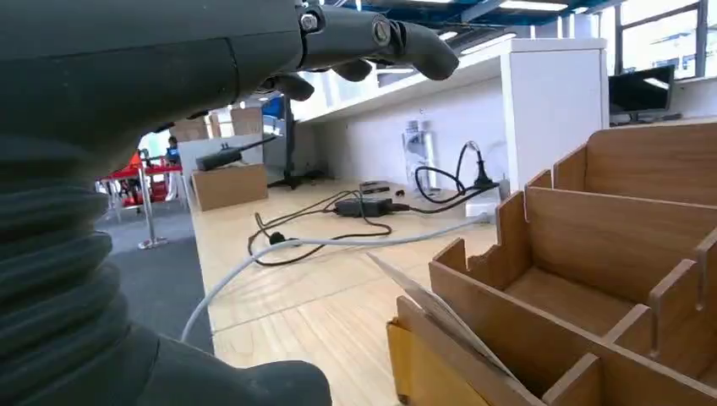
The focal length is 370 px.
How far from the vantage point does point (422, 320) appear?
0.567 ft

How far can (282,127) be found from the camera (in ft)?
4.049

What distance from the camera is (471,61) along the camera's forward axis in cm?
49.8

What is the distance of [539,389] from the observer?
0.142 meters

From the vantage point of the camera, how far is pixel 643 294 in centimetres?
17.2

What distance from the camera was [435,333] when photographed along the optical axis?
0.163 m

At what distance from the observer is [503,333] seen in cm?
15.6

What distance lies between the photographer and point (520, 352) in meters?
0.149

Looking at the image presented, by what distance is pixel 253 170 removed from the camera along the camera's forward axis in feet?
3.673
